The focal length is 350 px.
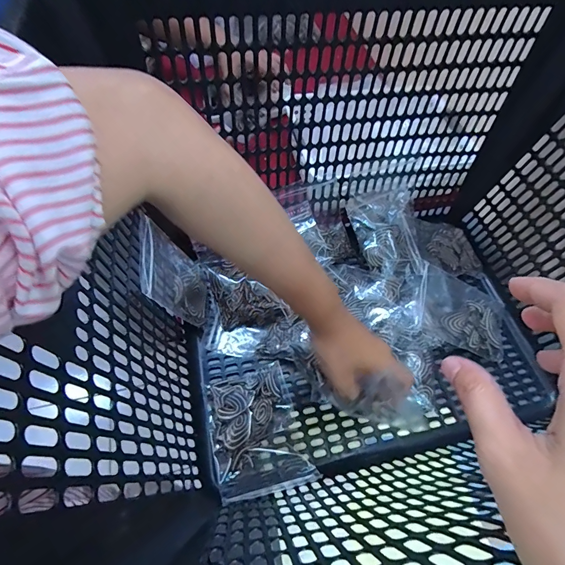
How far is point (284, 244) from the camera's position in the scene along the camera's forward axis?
23.0 cm

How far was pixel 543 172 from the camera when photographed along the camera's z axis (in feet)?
1.43

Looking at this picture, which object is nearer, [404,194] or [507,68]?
[507,68]

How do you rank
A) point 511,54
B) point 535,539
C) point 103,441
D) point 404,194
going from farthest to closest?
point 404,194, point 511,54, point 103,441, point 535,539

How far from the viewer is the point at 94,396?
0.688 feet

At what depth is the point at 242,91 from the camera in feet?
1.16

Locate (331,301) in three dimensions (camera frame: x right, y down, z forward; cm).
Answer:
(3.8, 1.5, 27.3)

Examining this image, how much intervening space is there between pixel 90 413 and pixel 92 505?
4.6cm

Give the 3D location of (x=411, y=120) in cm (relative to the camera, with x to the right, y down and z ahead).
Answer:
(16.1, -20.1, 42.8)

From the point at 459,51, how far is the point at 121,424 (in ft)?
1.56

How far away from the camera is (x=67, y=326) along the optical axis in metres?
0.20

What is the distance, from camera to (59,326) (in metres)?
0.19

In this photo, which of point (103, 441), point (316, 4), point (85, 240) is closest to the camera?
point (85, 240)

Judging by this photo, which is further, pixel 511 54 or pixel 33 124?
pixel 511 54

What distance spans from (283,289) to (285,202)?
255 mm

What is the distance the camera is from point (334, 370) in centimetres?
30.1

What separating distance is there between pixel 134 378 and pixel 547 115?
1.769 feet

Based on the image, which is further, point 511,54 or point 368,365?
point 511,54

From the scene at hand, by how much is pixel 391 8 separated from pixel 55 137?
1.119 ft

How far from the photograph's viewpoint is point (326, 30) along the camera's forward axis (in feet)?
1.06

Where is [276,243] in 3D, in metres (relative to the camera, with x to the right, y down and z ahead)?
(-0.004, -0.026, 0.228)

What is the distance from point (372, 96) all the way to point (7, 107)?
1.231 ft

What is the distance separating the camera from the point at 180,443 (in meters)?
0.33
